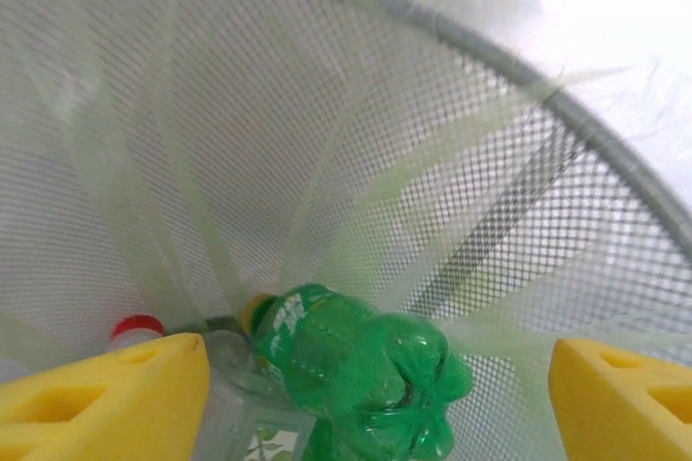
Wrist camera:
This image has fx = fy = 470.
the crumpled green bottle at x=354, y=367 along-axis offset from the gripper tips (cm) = 7
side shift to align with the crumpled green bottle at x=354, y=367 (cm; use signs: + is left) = +1
